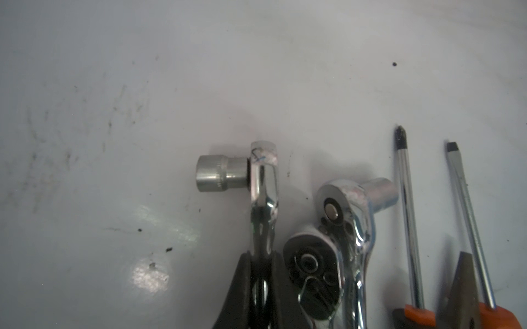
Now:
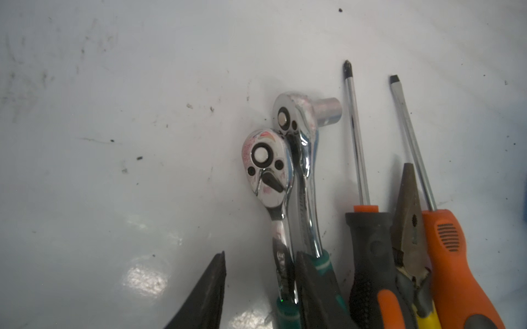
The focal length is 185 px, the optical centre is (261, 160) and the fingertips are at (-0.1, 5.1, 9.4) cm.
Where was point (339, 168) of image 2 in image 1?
[385, 253]
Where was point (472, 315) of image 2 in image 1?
out of view
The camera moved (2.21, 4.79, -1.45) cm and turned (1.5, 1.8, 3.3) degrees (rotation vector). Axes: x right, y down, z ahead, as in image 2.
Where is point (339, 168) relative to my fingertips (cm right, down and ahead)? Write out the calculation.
Match in image 1: (385, 253)
Lens distortion: small
Corrected for the turn = (385, 253) rotated by (-1.5, -1.8, -3.3) degrees = (383, 250)
Disparity in y = 250 - 168 = 82 px
Pixels from centre = 250 - 160 = 90 px
Depth = (focal length · move down - pixels from centre · move ahead) / disparity = (185 · 4.79 - 90 · (-1.45)) / 82 = (886.15 - (-130.5)) / 82 = 1016.65 / 82 = 12.4 cm
Right of the camera = (x - centre x) · depth / focal length = (339 - 261) · 12.4 / 185 = 5.2 cm
Down from the camera = (y - centre y) · depth / focal length = (168 - 160) · 12.4 / 185 = 0.5 cm
Offset = (right, down, depth) - fingertips = (5.2, 0.5, 12.4) - (-0.1, 5.1, 9.4) = (5.3, -4.6, 3.0) cm
Is that point where the fingertips would close? no
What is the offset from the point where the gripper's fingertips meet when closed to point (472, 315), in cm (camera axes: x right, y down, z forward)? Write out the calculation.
Match in image 1: out of view, so can't triangulate
Depth ≈ 11.0 cm
Right of the camera ≈ 12.6 cm
Down from the camera ≈ 8.7 cm
Offset = (right, down, depth) - fingertips = (12.6, 8.7, 11.0) - (-0.1, 5.1, 9.4) = (12.7, 3.6, 1.6) cm
Is that point where the fingertips would close? no
